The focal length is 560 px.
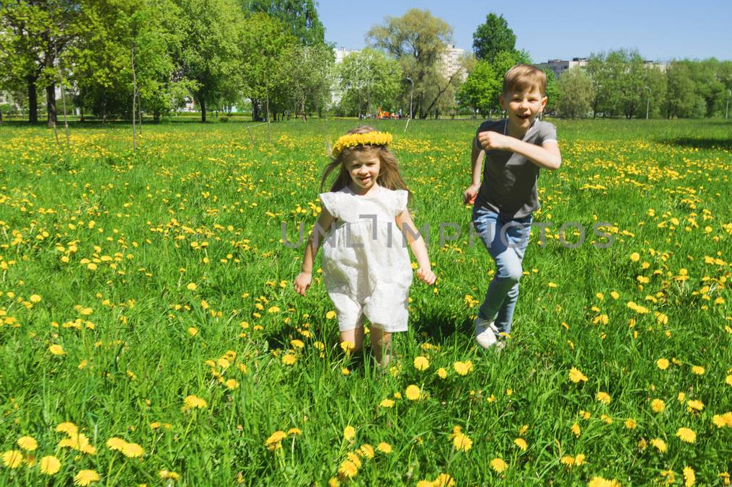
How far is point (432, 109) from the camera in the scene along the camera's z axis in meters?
76.0

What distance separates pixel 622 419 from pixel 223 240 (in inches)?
176

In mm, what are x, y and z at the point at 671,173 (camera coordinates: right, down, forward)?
(5982, -1381, 10174)

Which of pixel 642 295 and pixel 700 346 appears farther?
pixel 642 295

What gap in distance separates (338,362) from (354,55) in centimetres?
6267

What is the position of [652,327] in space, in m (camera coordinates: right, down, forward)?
(2.01, 0.59, 3.69)

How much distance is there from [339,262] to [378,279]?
0.81ft

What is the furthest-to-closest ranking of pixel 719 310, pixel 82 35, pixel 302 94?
pixel 82 35
pixel 302 94
pixel 719 310

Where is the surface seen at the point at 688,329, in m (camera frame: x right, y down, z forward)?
(2.28, 0.61, 3.68)

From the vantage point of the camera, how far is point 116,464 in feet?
8.41

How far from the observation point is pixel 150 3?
4470cm

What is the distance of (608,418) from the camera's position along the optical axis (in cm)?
270

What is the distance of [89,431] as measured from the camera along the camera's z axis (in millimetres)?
2788

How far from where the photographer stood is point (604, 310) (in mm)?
4060

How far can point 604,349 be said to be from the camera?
347 cm

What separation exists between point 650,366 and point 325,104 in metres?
13.6

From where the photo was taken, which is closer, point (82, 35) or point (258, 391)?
point (258, 391)

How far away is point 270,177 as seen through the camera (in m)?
10.5

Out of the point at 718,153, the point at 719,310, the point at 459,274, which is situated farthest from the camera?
the point at 718,153

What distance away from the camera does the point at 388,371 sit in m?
3.23

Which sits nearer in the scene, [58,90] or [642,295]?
[642,295]

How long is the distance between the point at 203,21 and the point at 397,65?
80.5 ft

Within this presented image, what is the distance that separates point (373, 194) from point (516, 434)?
5.14 feet
